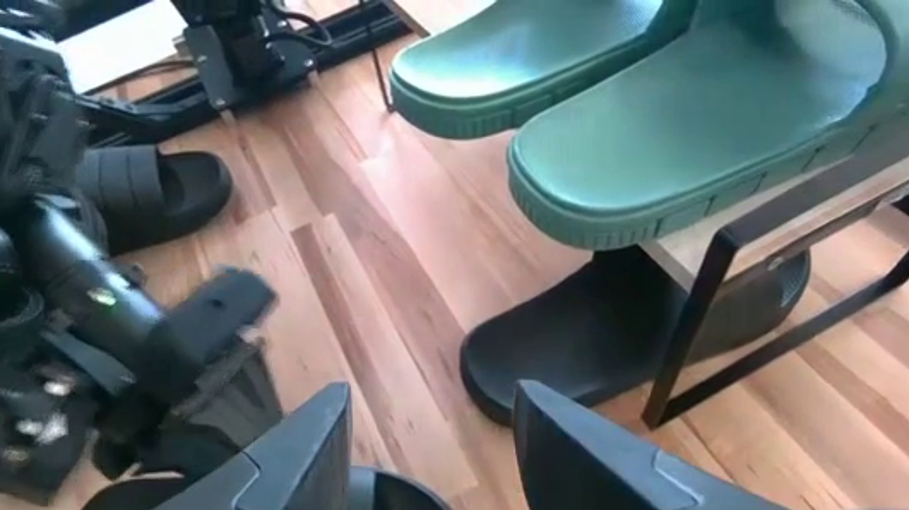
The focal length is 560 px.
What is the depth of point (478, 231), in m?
0.47
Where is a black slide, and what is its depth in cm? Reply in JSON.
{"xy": [158, 194], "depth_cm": 51.1}
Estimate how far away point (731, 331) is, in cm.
35.7
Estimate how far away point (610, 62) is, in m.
0.30
